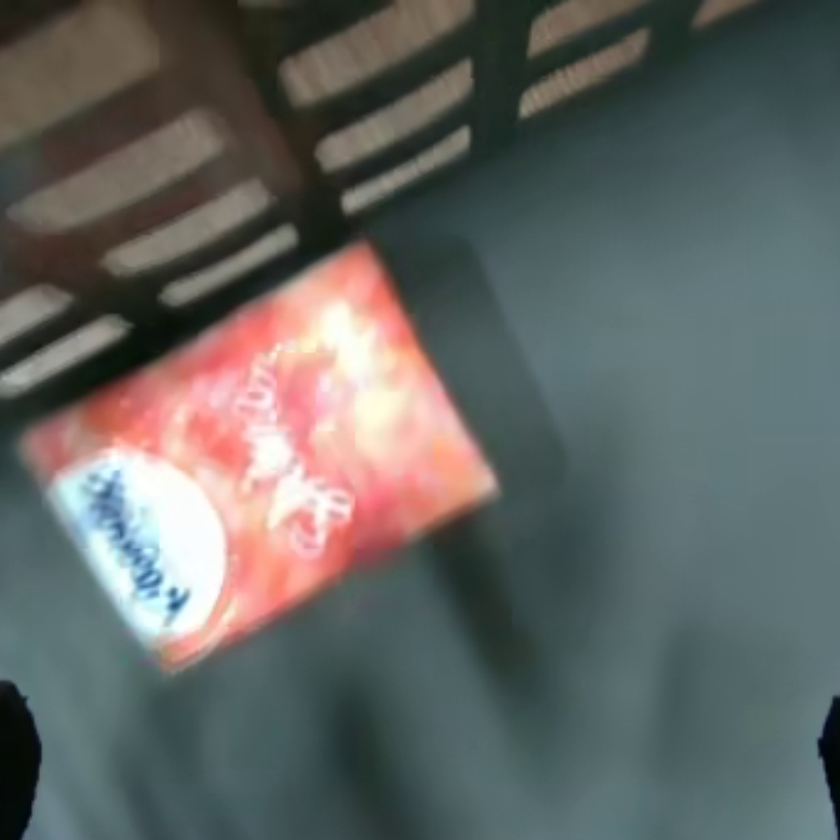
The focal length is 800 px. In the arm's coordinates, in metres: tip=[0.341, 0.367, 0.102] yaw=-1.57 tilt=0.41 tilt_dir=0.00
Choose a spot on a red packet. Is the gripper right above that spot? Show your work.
Red packet: pixel (265, 454)
Where the gripper would land: (428, 571)
Gap right in the picture ≈ -0.034 m
Gap up in the picture ≈ 0.027 m
Picture right, in the arm's axes = (cos(yaw), sin(yaw)) = (cos(-1.57), sin(-1.57)) = (0.001, -1.000)
Picture up, in the arm's axes = (-sin(yaw), cos(yaw)) = (1.000, 0.001)
Move = gap right * picture right + gap up * picture up = -0.034 * (0.001, -1.000) + 0.027 * (1.000, 0.001) = (0.027, 0.034) m
New position = tip + move = (0.341, 0.367) + (0.027, 0.034) = (0.368, 0.401) m
Length of the move = sqrt(0.027^2 + 0.034^2) = 0.043 m
Lined up (within 0.02 m)? 0.043 >= 0.02, so no
